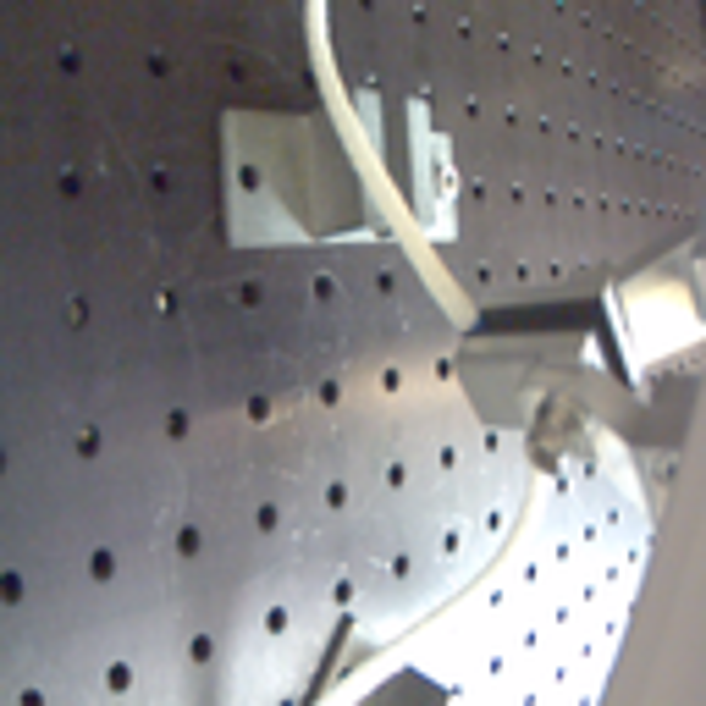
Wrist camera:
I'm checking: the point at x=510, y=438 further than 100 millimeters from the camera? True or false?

true

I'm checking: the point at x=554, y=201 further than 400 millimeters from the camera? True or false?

false

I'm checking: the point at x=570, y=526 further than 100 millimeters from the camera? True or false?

true

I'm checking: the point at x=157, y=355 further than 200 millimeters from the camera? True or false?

false

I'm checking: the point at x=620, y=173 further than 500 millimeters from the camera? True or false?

false

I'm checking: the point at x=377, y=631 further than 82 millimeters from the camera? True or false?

true

